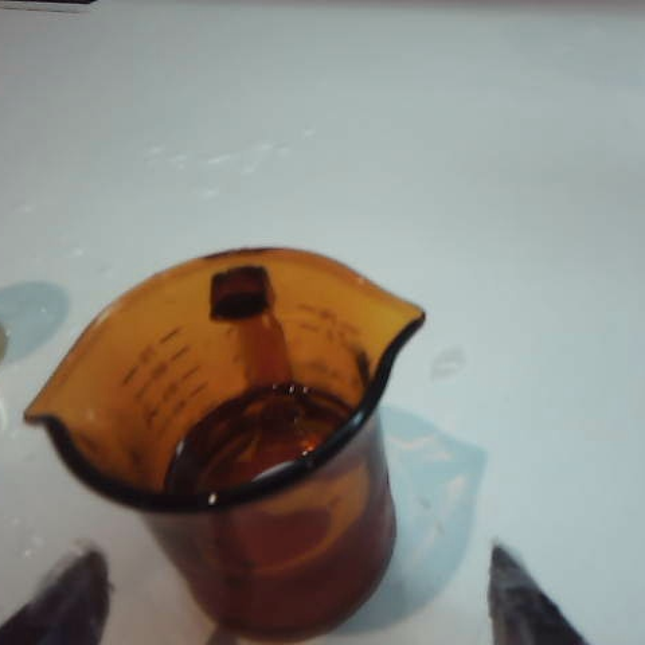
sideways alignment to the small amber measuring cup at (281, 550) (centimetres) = left 0.5
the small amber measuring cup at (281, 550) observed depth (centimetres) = 10.9
